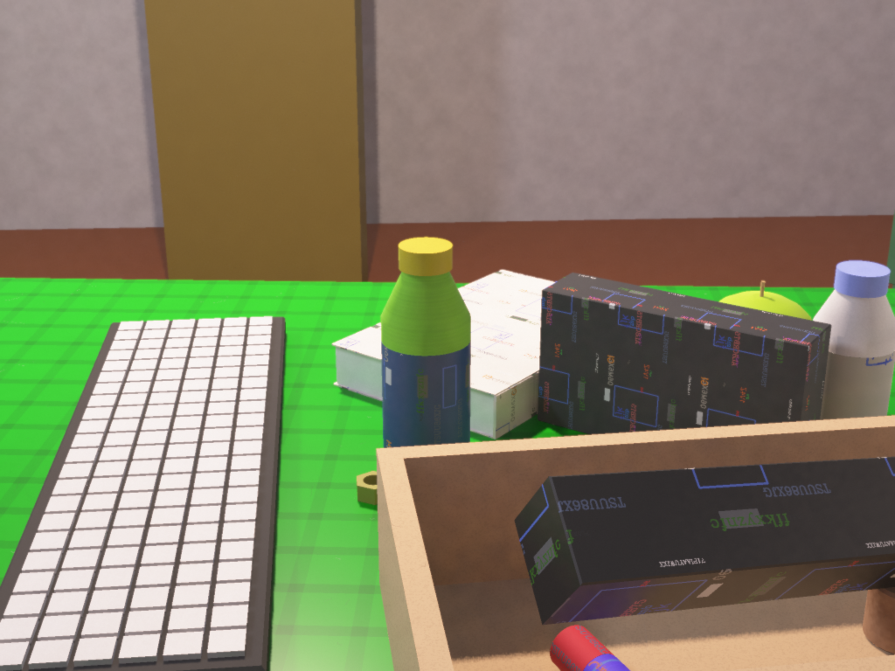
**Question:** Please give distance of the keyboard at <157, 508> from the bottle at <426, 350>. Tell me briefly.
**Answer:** I get 0.167 metres.

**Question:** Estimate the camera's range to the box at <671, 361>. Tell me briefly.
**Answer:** It's about 0.722 metres away.

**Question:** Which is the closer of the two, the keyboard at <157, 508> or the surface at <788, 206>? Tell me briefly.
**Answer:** That's the keyboard at <157, 508>.

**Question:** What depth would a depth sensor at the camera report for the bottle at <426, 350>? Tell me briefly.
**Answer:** 0.676 metres from the camera.

